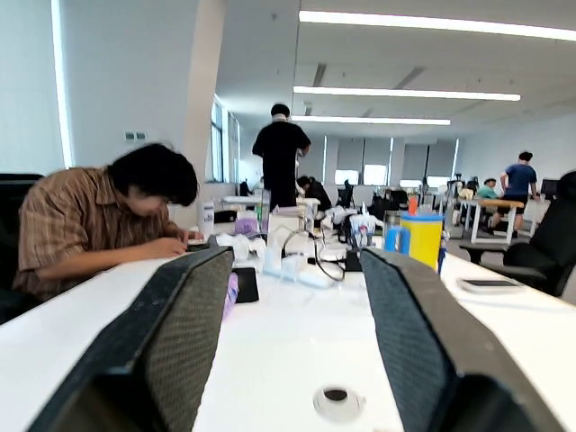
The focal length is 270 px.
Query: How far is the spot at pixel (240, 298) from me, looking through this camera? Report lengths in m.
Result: Somewhere near 0.629m.
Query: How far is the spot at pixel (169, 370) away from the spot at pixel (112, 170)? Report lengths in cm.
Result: I get 103.2cm.
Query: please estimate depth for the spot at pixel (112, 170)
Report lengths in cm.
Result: About 88.9cm from the camera.
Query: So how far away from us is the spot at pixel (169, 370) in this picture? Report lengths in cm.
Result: Roughly 5.7cm from the viewpoint.
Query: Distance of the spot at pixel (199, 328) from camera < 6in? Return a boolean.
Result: true
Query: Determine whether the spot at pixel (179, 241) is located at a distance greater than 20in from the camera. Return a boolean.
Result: true
